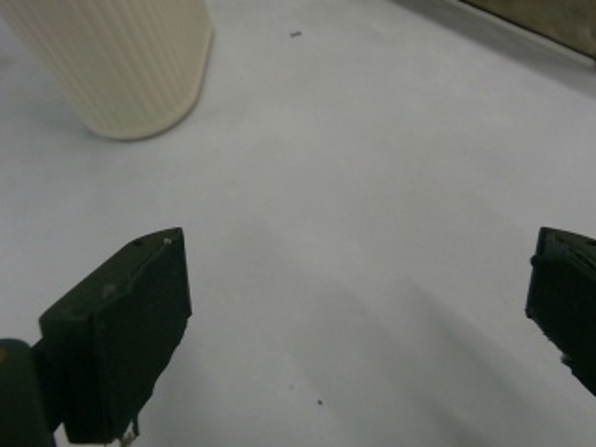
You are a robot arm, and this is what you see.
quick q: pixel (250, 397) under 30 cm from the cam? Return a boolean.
True
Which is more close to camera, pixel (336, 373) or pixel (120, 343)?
Pixel (120, 343).
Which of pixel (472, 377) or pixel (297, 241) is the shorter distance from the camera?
Pixel (472, 377).
